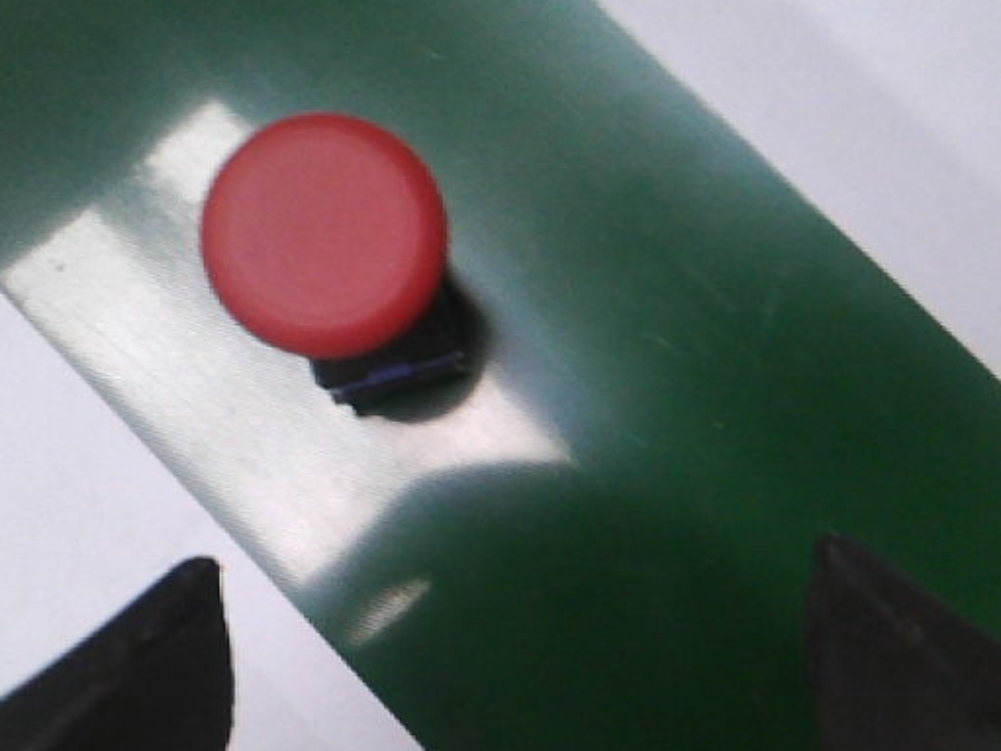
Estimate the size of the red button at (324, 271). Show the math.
Physical size ≈ 3.6 cm
Edges: (324, 114), (324, 357)
Apparent size = 357 − 114 = 243 px
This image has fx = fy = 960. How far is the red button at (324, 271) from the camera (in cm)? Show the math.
Distance from the camera = focal length × physical size ÷ apparent size = 960 × 3.6 ÷ 243 = 14.2 cm
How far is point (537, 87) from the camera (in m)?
0.23
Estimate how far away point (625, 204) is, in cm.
22.1
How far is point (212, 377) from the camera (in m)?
0.22
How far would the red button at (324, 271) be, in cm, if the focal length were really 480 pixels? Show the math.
Distance from the camera = focal length × physical size ÷ apparent size = 480 × 3.6 ÷ 243 = 7.1 cm
